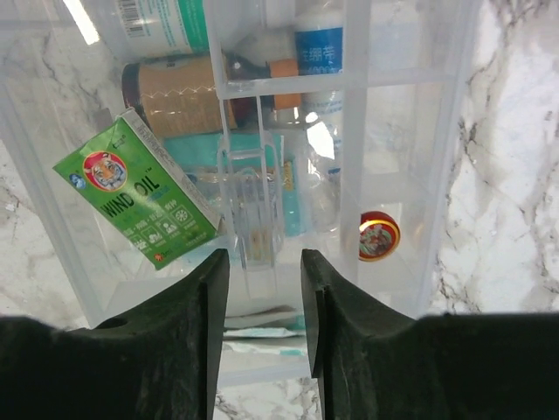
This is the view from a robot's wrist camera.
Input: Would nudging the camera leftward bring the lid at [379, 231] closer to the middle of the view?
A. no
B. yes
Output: A.
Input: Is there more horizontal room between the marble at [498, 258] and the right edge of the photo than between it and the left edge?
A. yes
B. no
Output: B.
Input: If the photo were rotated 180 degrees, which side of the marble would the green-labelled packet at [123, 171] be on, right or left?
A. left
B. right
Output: B.
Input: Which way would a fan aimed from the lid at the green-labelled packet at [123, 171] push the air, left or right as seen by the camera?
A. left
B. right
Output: A.
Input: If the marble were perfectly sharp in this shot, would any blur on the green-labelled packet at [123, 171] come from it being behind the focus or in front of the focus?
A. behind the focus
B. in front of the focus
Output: B.
